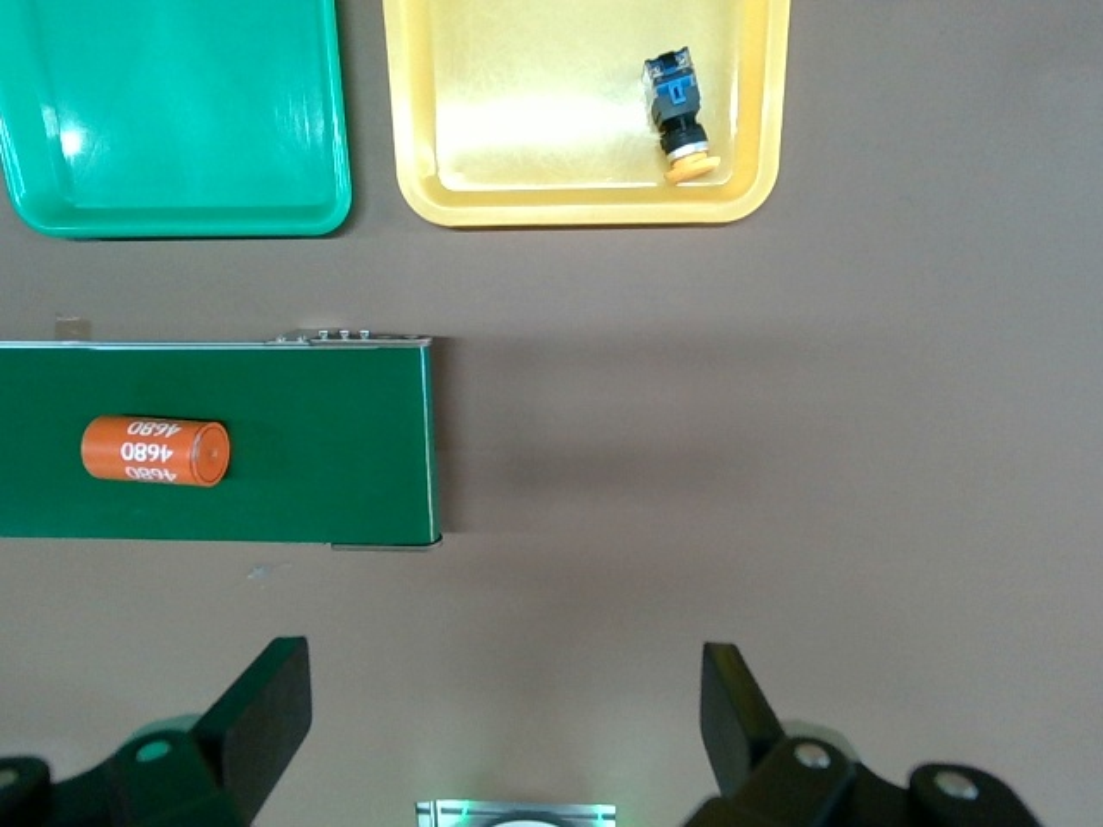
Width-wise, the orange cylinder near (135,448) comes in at 4.3 centimeters.
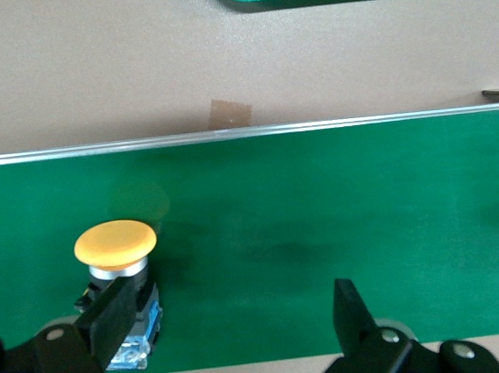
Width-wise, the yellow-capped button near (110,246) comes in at 3.9 centimeters.
